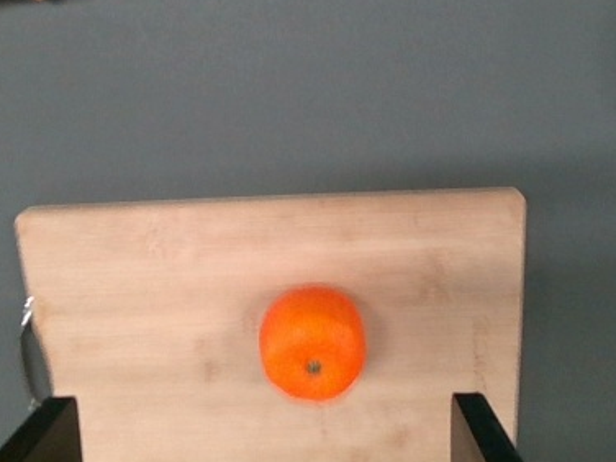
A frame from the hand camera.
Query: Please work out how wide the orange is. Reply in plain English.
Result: A grasp on the orange requires a jaw opening of about 2.5 in.
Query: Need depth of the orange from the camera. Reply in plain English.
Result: The orange sits 14.7 in from the camera.
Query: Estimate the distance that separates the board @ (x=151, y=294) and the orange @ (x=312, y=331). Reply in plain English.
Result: The distance from the board @ (x=151, y=294) to the orange @ (x=312, y=331) is 4.8 in.
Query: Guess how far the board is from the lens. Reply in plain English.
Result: The range from the camera to the board is 16.8 in.
